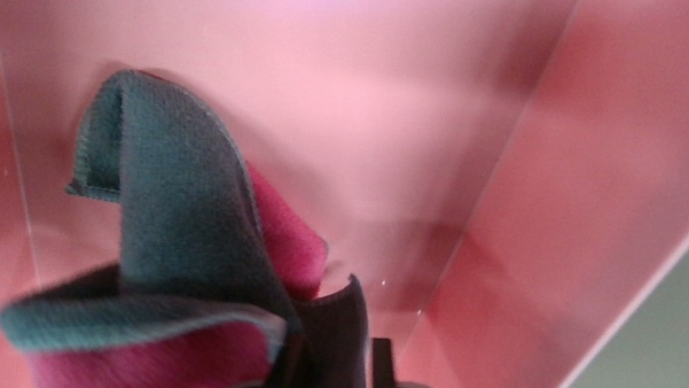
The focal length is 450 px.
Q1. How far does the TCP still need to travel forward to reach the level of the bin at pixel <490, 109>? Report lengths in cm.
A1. Approximately 5.0 cm.

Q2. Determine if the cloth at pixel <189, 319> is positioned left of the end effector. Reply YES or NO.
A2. YES

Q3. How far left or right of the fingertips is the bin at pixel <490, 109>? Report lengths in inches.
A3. Looks like 2.6 in to the right.

